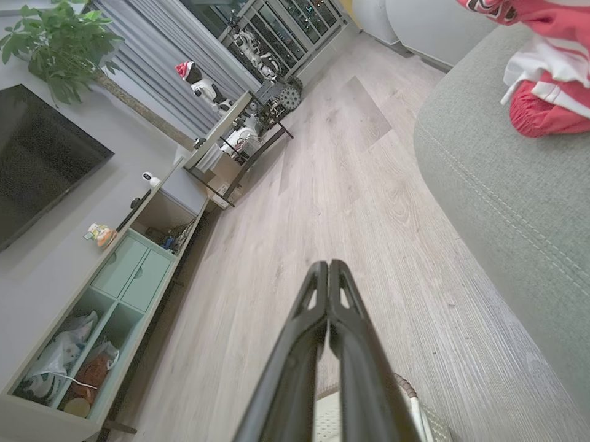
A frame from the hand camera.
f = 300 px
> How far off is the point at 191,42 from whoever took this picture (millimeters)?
The point at 191,42 is at a depth of 3431mm.
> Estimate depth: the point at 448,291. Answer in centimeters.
From the viewpoint of this photo, the point at 448,291 is 61.5cm away.
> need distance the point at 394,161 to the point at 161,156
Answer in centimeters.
Going straight from the point at 394,161 to the point at 161,156 covers 252.8cm.
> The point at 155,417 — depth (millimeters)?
From where the picture was taken, the point at 155,417 is about 1301mm away.
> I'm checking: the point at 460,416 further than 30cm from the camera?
Yes.
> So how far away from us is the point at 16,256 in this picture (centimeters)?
The point at 16,256 lies at roughly 173.3cm from the camera.
